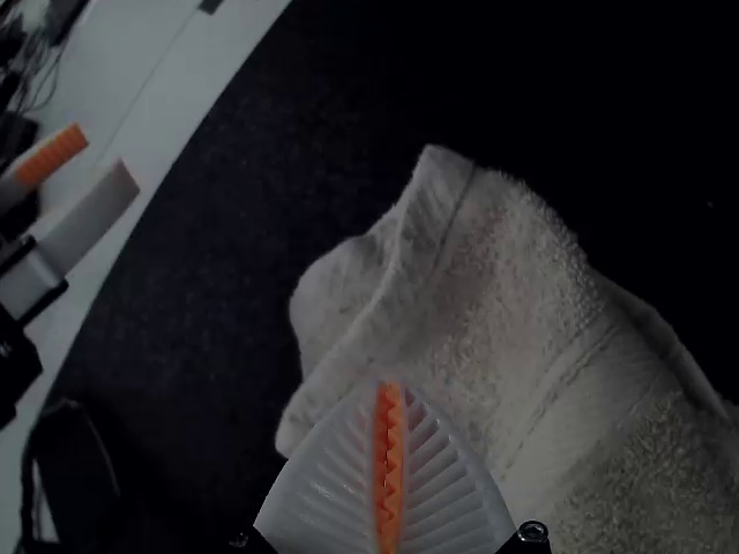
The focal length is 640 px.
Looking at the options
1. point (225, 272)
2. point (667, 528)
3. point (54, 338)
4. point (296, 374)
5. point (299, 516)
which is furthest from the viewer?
point (54, 338)

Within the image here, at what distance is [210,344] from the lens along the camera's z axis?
0.329 m

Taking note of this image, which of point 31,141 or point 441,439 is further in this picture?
point 31,141

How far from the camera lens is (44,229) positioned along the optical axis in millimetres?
162

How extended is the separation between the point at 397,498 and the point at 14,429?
56.8cm

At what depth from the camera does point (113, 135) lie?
55.0 cm

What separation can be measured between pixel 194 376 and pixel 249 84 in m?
0.187

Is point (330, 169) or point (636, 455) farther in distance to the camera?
point (330, 169)

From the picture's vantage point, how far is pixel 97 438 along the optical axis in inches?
14.34

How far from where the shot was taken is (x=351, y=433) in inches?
4.84

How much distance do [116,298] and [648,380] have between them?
1.210 feet

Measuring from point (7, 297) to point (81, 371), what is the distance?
29.7 centimetres

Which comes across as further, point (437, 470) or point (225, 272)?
point (225, 272)

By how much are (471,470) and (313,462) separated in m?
0.030

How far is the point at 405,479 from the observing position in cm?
11.4

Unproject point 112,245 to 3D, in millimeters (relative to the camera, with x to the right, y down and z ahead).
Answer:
(-205, -34, 455)

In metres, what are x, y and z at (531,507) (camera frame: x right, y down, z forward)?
(0.043, 0.062, 0.167)

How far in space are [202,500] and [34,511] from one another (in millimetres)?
283

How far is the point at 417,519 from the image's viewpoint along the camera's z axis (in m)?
0.108

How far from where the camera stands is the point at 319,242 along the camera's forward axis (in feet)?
0.971

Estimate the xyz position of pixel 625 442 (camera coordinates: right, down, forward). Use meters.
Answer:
(0.066, 0.041, 0.155)

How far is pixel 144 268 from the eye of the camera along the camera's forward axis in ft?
1.316

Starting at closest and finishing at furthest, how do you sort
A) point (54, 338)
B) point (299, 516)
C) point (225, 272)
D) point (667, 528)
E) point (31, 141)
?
1. point (299, 516)
2. point (667, 528)
3. point (225, 272)
4. point (54, 338)
5. point (31, 141)
